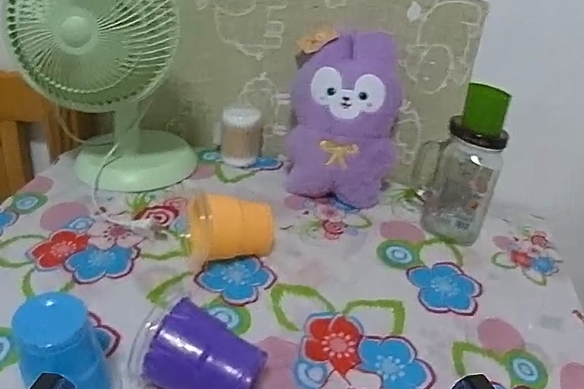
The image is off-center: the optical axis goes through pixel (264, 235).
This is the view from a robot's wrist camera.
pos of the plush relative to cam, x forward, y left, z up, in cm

56.6, -10.3, 18.8

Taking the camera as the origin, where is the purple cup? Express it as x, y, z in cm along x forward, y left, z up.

31.2, 5.1, -7.0

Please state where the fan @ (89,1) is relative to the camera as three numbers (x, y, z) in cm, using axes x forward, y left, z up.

43.4, 17.9, 25.6

